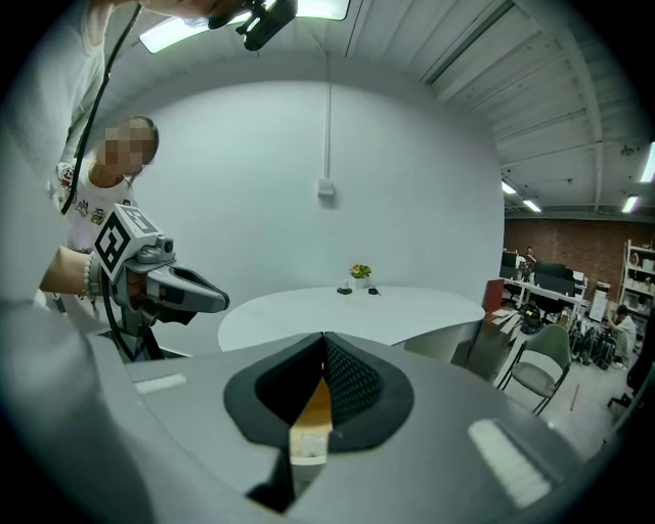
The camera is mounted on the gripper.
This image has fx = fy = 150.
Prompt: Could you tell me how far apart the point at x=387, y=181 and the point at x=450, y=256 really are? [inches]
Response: 29.6

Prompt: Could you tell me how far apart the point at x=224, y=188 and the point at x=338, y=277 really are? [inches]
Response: 34.1

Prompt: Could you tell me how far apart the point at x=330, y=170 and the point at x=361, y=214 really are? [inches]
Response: 12.6

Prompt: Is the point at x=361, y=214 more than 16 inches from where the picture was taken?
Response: Yes

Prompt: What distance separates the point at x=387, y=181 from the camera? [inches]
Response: 34.7

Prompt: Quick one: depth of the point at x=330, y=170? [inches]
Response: 32.9

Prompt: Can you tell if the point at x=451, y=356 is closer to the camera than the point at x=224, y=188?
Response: Yes

